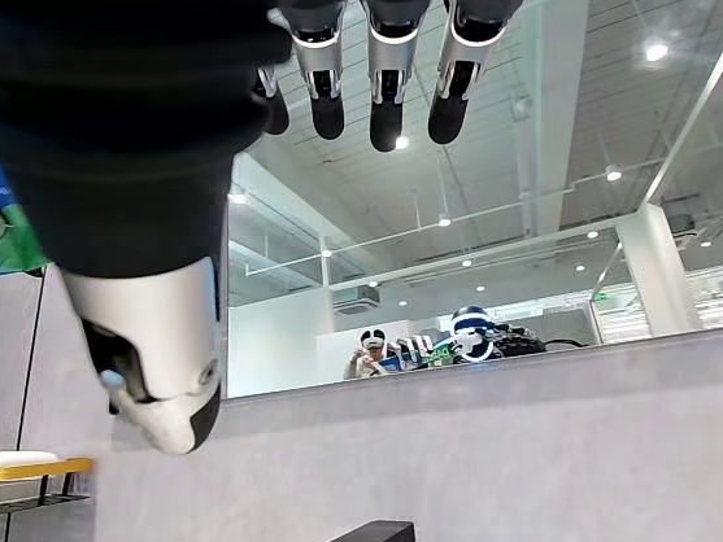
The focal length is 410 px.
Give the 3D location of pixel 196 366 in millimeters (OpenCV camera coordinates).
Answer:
(-28, 16, 69)

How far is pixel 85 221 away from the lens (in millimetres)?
49

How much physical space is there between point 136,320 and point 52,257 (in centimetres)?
1.3

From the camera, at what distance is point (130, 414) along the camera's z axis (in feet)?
0.23

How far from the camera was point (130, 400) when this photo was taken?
0.215 feet

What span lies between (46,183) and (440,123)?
16.6cm

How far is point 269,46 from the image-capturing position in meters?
0.05

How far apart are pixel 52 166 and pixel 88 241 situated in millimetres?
10

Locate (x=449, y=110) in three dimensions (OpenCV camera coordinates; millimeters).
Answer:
(36, -65, 171)

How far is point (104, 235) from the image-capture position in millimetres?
50

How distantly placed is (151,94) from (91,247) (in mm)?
20

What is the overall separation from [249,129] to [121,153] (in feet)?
0.05

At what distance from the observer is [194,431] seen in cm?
7.5

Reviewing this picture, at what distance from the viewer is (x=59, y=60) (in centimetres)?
4.1

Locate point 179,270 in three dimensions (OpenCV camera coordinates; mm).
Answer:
(-26, 0, 58)

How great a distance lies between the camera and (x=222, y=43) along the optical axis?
0.153 ft

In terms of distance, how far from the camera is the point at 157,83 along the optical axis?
0.04m
